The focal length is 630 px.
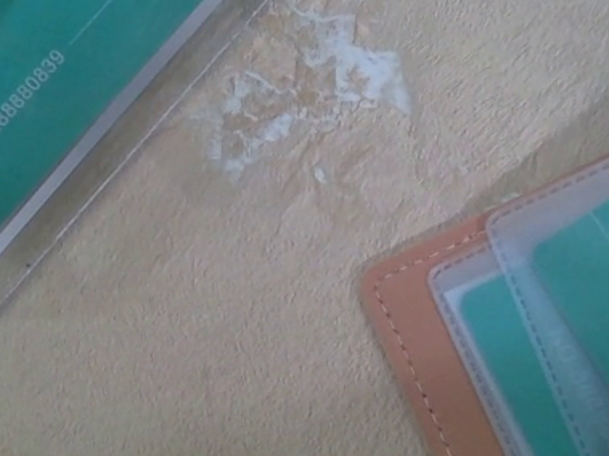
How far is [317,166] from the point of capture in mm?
123

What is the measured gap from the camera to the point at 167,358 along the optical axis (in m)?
0.121

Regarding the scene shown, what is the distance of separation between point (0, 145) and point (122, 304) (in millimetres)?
38

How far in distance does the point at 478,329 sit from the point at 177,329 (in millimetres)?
57

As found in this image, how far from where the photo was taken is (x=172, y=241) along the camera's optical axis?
0.414 ft

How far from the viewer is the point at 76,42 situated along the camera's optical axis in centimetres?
11.6

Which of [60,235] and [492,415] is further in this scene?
[60,235]

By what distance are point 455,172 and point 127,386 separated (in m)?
0.075

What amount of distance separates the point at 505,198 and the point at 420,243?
0.017 metres

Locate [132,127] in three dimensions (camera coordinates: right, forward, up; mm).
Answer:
(-36, 132, 21)

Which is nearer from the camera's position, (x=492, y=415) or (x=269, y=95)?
(x=492, y=415)

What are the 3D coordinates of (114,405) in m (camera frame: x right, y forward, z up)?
(-0.037, 0.121, -0.035)

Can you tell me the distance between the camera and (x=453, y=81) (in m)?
0.122

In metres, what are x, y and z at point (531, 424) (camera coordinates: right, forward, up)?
(0.036, 0.101, -0.032)

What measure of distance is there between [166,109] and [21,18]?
0.109ft

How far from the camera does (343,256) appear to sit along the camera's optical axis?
11.9 cm

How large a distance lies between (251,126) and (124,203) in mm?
31

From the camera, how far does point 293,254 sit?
0.121 m

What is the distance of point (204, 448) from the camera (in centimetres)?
11.6

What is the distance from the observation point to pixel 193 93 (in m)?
0.132
